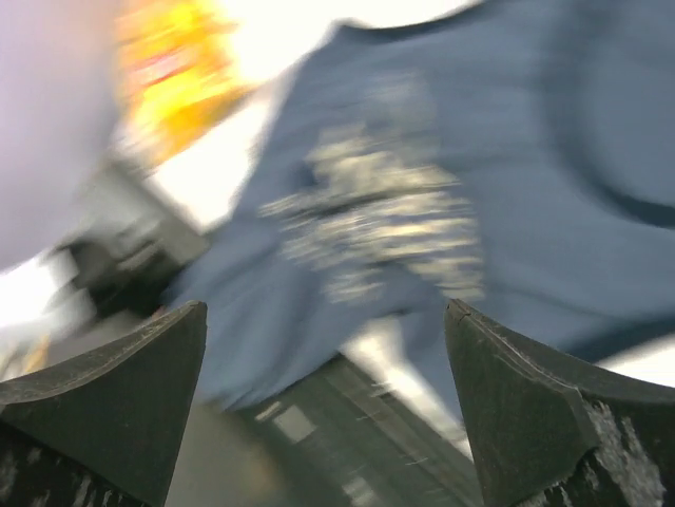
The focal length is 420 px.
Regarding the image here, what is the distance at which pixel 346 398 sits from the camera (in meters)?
0.382

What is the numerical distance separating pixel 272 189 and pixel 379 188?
12.4 cm

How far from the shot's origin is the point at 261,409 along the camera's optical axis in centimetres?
42.9

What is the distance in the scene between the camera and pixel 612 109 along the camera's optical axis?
283 mm

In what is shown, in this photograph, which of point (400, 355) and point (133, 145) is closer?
point (400, 355)

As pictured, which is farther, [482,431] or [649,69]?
[649,69]

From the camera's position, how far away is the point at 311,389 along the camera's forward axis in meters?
0.402

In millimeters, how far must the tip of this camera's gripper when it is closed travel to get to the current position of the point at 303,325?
261

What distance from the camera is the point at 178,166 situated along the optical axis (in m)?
0.516

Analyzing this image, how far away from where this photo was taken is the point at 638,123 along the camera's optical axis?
0.902ft

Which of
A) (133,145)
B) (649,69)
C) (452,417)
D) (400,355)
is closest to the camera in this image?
(649,69)

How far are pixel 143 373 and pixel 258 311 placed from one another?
0.324 metres

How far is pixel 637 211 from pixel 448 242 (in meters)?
0.129

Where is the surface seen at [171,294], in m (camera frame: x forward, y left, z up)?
(0.476, 0.195, -0.044)

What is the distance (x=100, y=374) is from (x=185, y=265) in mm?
438

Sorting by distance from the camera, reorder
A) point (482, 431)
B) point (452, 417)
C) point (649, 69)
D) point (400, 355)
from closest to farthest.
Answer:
point (482, 431) < point (649, 69) < point (452, 417) < point (400, 355)

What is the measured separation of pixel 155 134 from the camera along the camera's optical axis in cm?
50.0

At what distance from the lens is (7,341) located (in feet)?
1.177

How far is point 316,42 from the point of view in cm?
41.4

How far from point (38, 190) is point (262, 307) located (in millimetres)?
435

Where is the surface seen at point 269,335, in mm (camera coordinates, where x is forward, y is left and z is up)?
(409, 70, -78)

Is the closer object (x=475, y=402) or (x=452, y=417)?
(x=475, y=402)

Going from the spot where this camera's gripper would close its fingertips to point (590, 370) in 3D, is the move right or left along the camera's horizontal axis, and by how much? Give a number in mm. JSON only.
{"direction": "right", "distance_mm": 57}

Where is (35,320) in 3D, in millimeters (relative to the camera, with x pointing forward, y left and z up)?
(358, 267, -57)

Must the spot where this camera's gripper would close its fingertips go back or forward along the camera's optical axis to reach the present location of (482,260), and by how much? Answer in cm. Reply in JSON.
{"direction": "forward", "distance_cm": 17.5}

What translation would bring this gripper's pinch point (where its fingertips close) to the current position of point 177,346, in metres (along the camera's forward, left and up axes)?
(-0.027, 0.042, -0.007)

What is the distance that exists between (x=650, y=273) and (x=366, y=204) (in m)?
0.218
